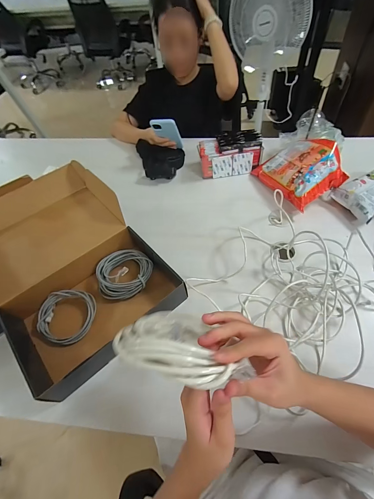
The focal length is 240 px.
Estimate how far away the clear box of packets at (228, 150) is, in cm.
80.3
